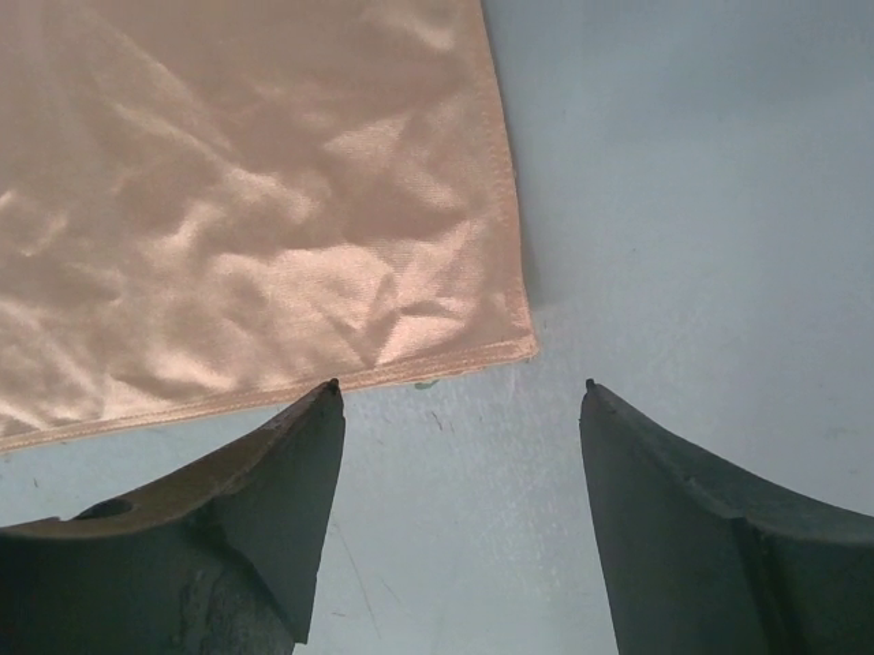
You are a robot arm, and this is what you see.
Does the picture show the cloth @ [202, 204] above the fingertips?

Yes.

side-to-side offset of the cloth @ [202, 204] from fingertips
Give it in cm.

Left 9 centimeters.

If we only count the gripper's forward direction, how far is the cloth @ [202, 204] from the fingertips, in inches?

4 inches.

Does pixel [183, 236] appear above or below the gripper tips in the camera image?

Above.

